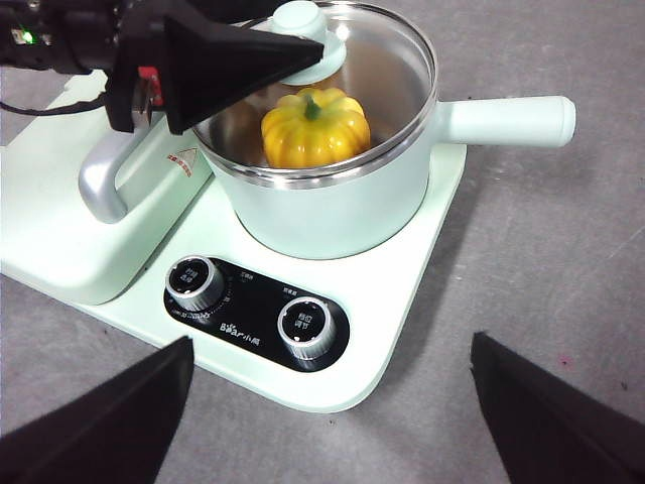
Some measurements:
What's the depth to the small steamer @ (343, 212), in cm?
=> About 27.1 centimeters.
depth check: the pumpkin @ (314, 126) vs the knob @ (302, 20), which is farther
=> The pumpkin.
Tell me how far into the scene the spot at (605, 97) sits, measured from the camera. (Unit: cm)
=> About 43.4 centimeters.
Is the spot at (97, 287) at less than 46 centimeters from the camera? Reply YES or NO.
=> YES.
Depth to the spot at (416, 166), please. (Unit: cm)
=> About 28.4 centimeters.
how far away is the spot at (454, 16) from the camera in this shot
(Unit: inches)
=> About 21.1 inches.
